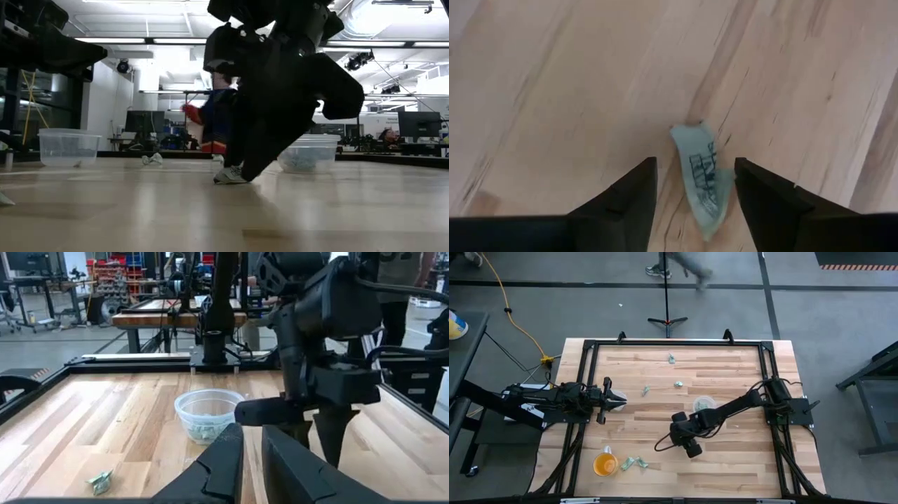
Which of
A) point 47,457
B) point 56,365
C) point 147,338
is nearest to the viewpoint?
point 47,457

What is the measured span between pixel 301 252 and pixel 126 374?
53.4 centimetres

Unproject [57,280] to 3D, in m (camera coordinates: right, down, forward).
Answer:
(-2.358, -1.385, 4.269)

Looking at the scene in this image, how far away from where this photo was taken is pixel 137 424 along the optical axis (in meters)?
0.509

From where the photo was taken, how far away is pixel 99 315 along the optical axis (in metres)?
4.288

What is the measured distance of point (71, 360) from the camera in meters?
0.803

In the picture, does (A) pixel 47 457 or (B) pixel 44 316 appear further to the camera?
(B) pixel 44 316

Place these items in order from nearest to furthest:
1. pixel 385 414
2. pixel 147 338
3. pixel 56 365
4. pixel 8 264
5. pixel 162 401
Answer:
pixel 385 414
pixel 162 401
pixel 147 338
pixel 56 365
pixel 8 264

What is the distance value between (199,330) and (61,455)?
1.412 ft

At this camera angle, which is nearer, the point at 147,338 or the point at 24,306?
the point at 147,338

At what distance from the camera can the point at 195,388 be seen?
2.156 feet

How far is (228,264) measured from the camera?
610 millimetres

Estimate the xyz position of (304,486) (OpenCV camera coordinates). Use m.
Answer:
(0.018, 0.024, 0.064)

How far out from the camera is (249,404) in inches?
12.91

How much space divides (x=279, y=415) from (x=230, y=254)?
1.312ft

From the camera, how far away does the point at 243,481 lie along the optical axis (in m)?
0.366

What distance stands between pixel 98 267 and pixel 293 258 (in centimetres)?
435.6

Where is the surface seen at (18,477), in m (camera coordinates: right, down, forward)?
(-0.266, 0.128, 0.380)

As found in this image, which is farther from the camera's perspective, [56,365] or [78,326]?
[78,326]

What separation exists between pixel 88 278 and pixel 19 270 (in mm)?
906

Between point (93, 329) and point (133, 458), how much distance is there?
4.704m

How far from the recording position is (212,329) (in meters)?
0.713

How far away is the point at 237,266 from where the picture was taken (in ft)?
2.144
